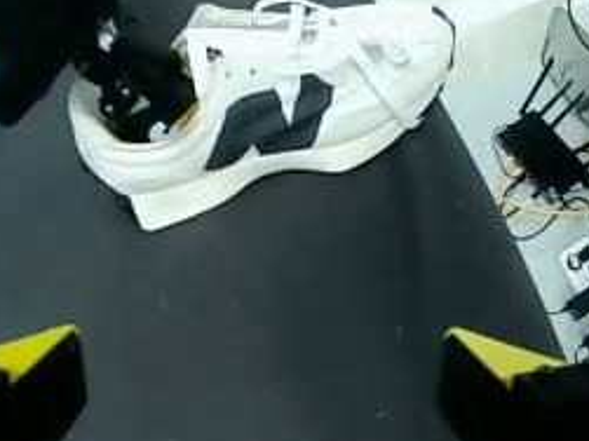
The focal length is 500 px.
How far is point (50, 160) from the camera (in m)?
0.446
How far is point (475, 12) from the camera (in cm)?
135.4
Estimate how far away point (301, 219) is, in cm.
35.5
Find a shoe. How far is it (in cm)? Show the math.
Location: (308, 87)
Opposite edges: (242, 13), (291, 170)
Size in the image = sqrt((291 - 242)^2 + (170 - 13)^2) = 164 px
Physical size ≈ 11.7 cm
Depth = focal length * physical size / size in the image = 500 * 11.7 / 164 = 35.7 cm
